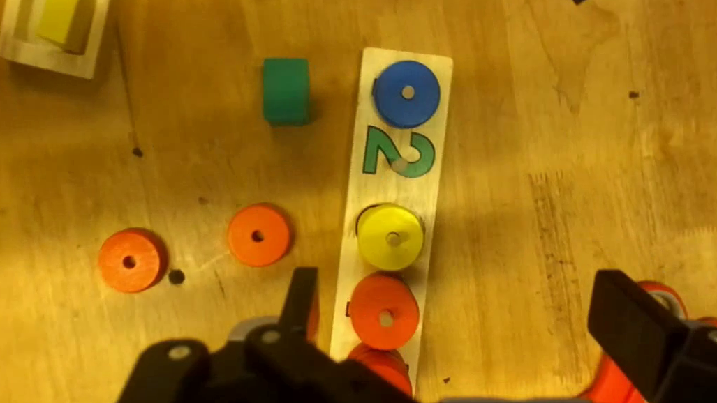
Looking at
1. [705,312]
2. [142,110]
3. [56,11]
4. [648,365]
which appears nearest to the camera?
[648,365]

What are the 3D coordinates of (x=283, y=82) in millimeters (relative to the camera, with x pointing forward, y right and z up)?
(269, -39, 62)

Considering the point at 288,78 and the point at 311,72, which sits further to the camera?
the point at 311,72

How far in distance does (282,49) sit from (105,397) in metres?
0.235

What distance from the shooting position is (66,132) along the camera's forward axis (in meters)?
0.299

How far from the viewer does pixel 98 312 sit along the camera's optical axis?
30.5 cm

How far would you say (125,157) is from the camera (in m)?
0.302

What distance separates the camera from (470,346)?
31.7 cm

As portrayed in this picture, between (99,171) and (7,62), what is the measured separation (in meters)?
0.079

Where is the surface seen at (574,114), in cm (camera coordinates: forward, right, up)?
(31.3, 13.1, 5.3)

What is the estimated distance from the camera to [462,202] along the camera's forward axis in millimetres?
312

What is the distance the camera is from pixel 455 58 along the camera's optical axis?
1.010ft

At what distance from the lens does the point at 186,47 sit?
0.301 metres

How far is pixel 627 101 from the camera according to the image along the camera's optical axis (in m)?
0.314

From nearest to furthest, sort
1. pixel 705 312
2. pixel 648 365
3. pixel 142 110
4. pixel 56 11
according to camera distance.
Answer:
pixel 648 365 < pixel 56 11 < pixel 142 110 < pixel 705 312

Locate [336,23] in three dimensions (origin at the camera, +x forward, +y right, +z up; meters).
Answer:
(0.304, -0.013, 0.104)

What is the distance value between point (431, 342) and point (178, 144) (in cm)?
19.4

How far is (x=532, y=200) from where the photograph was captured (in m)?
0.314

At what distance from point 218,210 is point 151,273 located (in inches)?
2.05

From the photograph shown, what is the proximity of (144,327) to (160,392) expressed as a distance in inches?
9.25

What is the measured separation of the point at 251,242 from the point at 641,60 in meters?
0.259

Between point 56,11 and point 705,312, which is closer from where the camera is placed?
point 56,11

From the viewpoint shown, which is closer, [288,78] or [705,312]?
[288,78]
